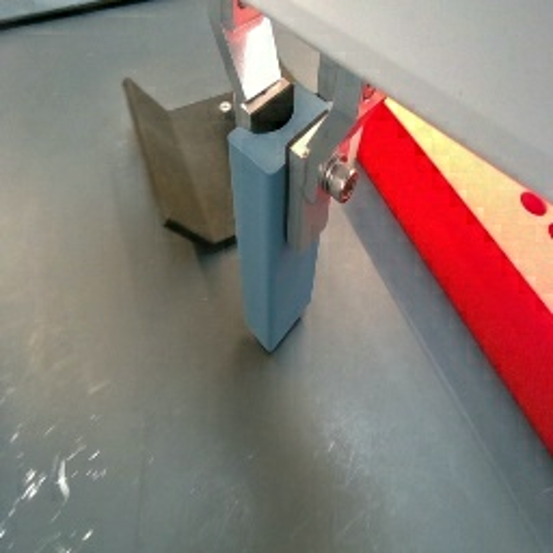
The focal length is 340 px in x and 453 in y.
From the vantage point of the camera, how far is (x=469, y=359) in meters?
0.205

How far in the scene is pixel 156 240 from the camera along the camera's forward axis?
0.236 metres

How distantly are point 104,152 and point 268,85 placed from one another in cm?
19.3

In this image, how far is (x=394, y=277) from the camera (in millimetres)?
230

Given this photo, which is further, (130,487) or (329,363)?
(329,363)

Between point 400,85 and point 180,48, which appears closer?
point 400,85

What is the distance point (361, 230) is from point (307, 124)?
0.122m

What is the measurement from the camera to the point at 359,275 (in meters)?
0.230

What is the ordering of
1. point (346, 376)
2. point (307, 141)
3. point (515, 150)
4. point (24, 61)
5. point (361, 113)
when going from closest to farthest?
point (515, 150)
point (361, 113)
point (307, 141)
point (346, 376)
point (24, 61)

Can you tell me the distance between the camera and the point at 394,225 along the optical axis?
9.85 inches

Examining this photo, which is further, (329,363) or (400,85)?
(329,363)

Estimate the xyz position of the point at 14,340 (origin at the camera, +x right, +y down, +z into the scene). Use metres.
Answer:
(-0.154, 0.029, 0.200)

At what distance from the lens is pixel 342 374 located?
19.9cm

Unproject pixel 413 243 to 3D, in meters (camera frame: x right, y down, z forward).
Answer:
(0.104, -0.018, 0.243)

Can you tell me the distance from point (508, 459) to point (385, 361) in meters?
0.073

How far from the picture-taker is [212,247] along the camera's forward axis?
235mm

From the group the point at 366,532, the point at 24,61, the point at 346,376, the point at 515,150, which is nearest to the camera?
the point at 515,150

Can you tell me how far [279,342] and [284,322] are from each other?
0.012 metres

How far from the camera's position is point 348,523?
6.50 inches

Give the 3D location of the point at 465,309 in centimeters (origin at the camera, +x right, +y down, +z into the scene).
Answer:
(12.4, 1.6, 21.3)

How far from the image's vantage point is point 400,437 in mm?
184

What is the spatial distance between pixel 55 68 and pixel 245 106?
290 millimetres

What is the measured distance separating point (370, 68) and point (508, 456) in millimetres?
188
